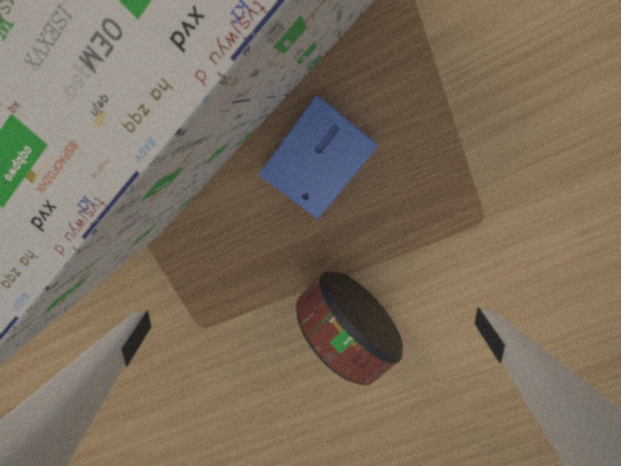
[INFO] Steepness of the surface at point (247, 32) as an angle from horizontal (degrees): 0
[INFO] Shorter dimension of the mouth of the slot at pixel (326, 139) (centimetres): 0.6
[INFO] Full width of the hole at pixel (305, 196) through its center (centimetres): 0.5
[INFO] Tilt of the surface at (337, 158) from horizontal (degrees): 0
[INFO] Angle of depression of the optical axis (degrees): 69
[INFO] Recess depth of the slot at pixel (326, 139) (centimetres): 0.7
